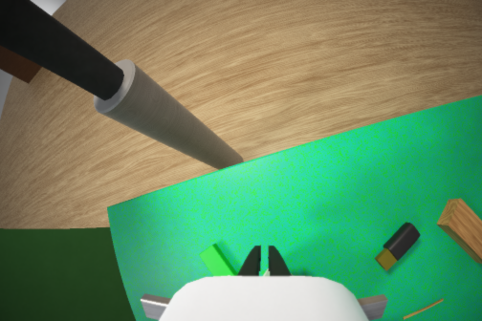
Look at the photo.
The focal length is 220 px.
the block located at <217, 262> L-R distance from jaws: Left by 45 millimeters
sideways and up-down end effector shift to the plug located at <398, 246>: Right by 119 millimeters, then down by 10 millimeters
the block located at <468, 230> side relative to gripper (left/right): Right
